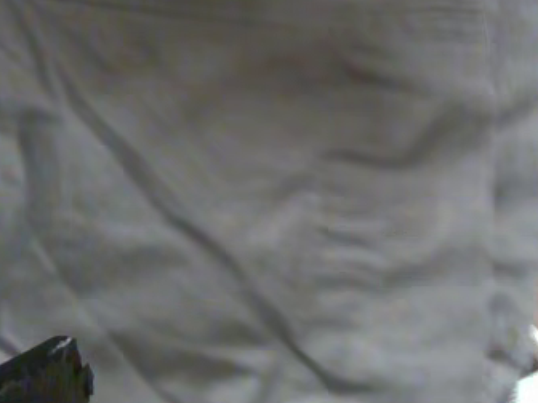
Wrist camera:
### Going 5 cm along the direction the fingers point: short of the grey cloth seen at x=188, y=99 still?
yes

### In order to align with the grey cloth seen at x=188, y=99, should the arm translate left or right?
left

